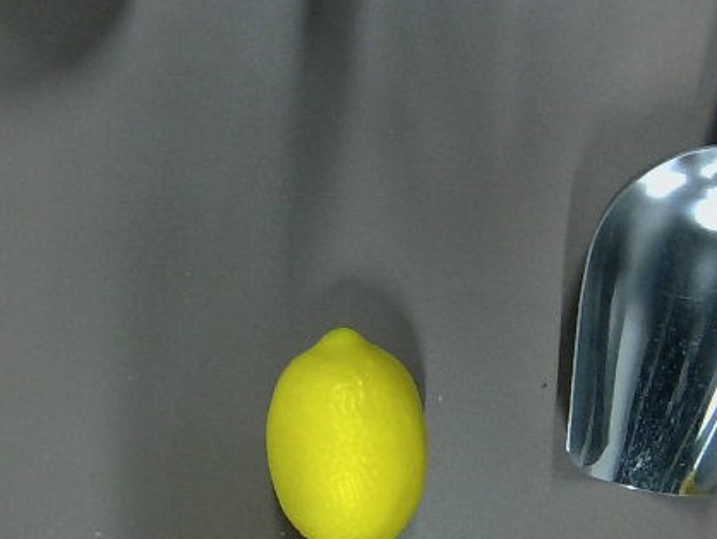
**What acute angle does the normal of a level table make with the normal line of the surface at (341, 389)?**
approx. 23 deg

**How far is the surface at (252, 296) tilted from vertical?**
approx. 90 deg

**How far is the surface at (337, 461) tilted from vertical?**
approx. 85 deg

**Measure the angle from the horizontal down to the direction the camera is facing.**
approx. 88 deg

